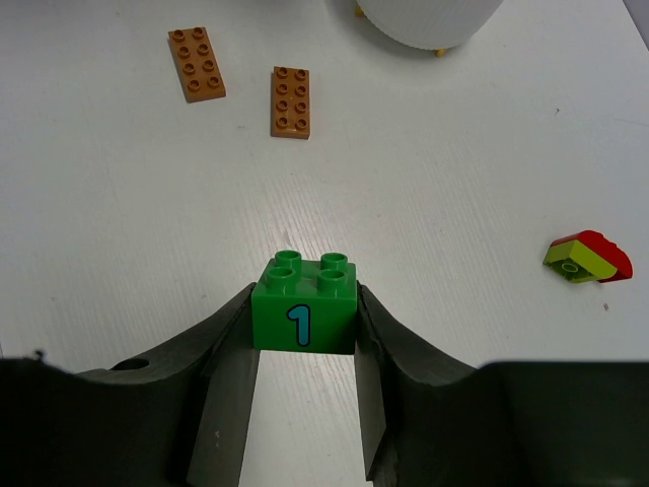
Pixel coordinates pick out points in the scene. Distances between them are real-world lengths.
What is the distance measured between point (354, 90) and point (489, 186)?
0.156m

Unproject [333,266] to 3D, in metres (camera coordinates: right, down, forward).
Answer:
(0.003, 0.006, 0.138)

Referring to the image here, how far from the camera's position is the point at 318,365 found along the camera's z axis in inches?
12.04

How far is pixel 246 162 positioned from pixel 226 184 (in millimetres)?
25

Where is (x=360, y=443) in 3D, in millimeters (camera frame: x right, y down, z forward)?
(27, 147, 300)

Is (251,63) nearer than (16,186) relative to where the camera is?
No

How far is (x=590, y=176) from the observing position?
1.337 ft

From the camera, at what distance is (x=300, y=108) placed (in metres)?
0.343

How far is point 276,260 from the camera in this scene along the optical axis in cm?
14.0

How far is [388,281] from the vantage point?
334 millimetres

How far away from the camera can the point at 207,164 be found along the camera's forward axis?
0.322 m

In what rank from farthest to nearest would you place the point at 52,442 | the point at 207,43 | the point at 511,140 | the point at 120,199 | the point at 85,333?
1. the point at 511,140
2. the point at 207,43
3. the point at 120,199
4. the point at 85,333
5. the point at 52,442

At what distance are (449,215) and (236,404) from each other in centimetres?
30.0

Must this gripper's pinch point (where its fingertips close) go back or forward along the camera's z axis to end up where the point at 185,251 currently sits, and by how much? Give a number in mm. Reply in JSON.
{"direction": "forward", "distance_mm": 154}

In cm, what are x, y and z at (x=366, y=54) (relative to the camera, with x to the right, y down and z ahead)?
(4.0, -18.8, 38.0)

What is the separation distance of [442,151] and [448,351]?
0.183 meters

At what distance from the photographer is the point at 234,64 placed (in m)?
0.348

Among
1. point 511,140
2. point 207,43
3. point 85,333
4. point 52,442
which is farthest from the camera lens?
point 511,140

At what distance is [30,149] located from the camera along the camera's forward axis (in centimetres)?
29.6

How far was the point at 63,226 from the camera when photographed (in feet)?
0.946

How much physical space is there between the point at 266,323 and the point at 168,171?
23.5 cm

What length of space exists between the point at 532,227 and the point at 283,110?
25.7 cm

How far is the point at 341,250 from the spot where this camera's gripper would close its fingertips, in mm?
183

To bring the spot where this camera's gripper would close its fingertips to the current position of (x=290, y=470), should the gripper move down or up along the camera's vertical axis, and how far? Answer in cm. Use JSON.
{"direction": "down", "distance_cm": 14.3}

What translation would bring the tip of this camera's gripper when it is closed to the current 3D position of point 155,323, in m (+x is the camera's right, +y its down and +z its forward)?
(-0.117, 0.037, 0.138)

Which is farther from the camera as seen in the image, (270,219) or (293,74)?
(293,74)
